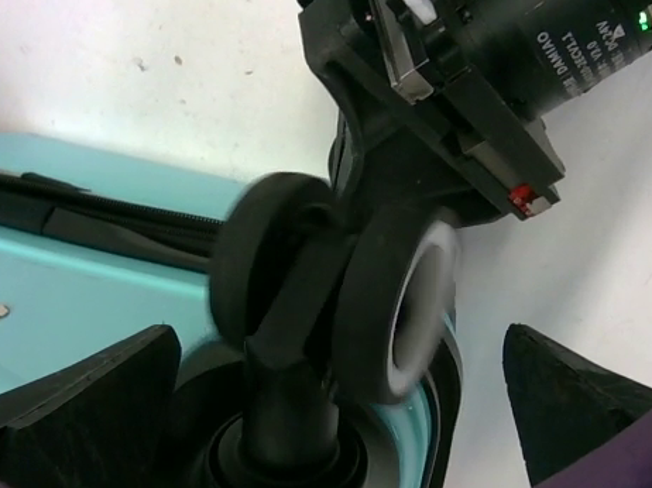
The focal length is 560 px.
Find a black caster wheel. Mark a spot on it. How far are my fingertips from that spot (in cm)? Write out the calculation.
Where the fingertips would meet: pixel (328, 330), depth ≈ 14.9 cm
Black caster wheel: pixel (376, 303), depth ≈ 11.4 cm
Ahead = object depth - fingertip depth = 11.4 - 14.9 = -3.5 cm
Right of the fingertips ≈ 1.1 cm
Down from the fingertips ≈ -0.9 cm
Straight-line distance = sqrt(ahead^2 + right^2 + down^2) = sqrt((-3.5)^2 + 1.1^2 + (-0.9)^2) = 3.8 cm
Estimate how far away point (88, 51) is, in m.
0.35
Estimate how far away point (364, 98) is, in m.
0.15
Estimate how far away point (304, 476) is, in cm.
13.8
